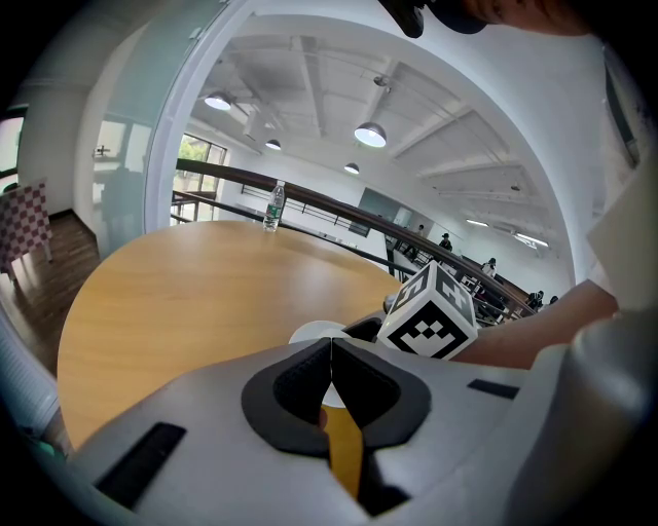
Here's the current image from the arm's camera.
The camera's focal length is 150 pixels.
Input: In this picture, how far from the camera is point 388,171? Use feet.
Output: 17.2
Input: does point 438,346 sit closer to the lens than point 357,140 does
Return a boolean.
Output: true
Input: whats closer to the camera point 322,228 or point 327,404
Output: point 327,404
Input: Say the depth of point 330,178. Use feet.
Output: 17.8
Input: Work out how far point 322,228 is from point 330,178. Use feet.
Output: 6.6
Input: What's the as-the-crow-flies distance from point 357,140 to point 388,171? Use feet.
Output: 5.3
